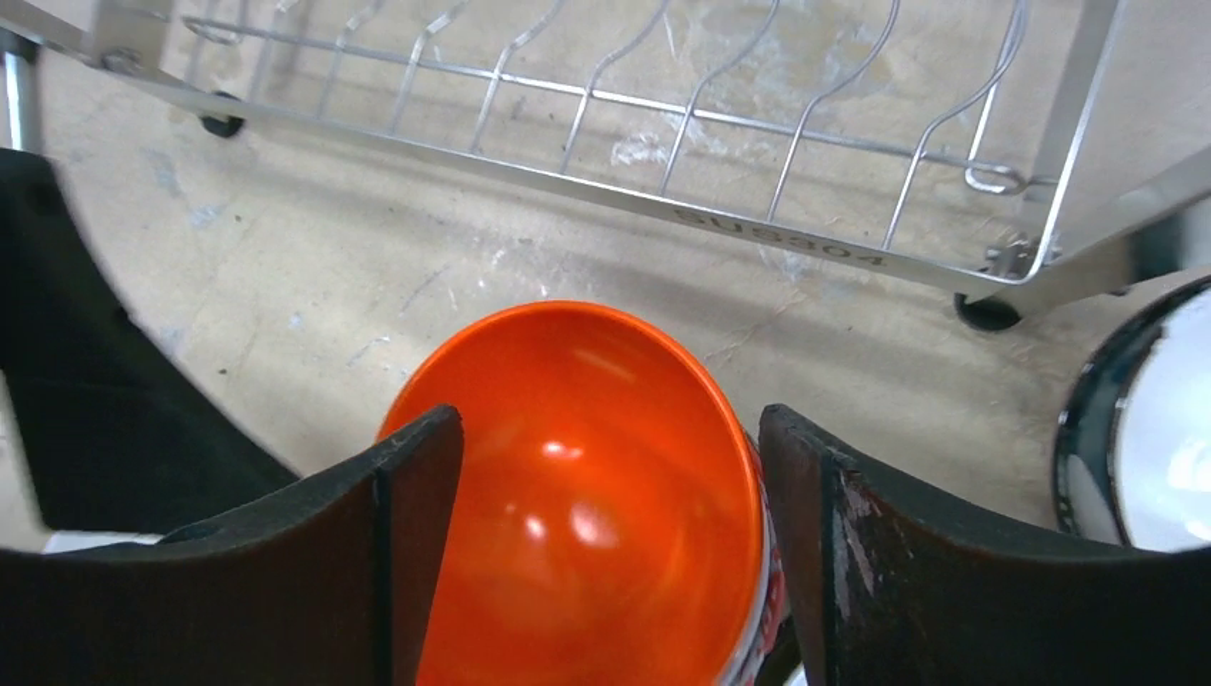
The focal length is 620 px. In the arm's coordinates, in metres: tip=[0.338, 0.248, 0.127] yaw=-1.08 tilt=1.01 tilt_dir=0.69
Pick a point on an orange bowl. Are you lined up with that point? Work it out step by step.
Orange bowl: pixel (603, 585)
Where the gripper would land if lowered vertically: (638, 414)
Error right in the image ≈ -0.012 m
Error up in the image ≈ -0.049 m
Image right, in the arm's axes = (cos(yaw), sin(yaw)) = (cos(-1.08), sin(-1.08)) = (0.471, -0.882)
Image up, in the arm's axes = (-sin(yaw), cos(yaw)) = (0.882, 0.471)
Move = error right * image right + error up * image up = -0.012 * (0.471, -0.882) + (-0.049) * (0.882, 0.471) = (-0.049, -0.012) m
New position = tip + move = (0.338, 0.248) + (-0.049, -0.012) = (0.289, 0.236) m
Length of the move = sqrt((-0.049)^2 + (-0.012)^2) = 0.050 m
Lined up (within 0.02 m)? 0.050 >= 0.02, so no
